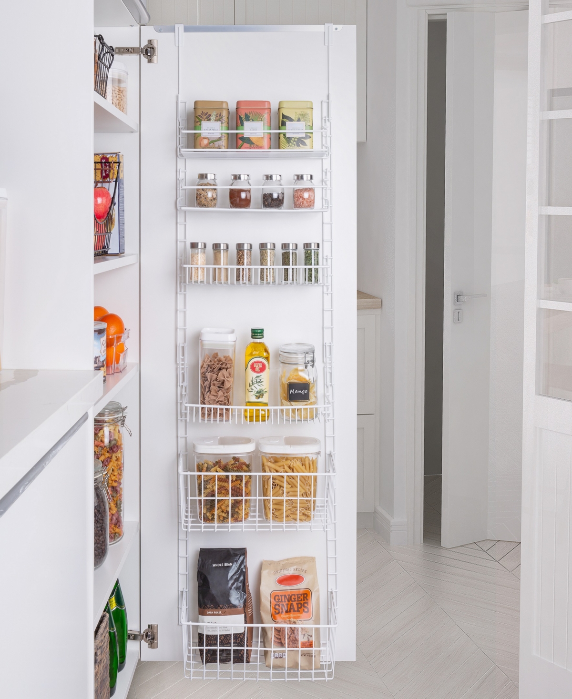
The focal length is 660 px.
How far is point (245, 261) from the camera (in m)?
1.812
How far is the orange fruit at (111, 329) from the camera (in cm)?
175.0
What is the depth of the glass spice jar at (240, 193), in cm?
178.4
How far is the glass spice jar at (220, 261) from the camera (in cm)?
180.6
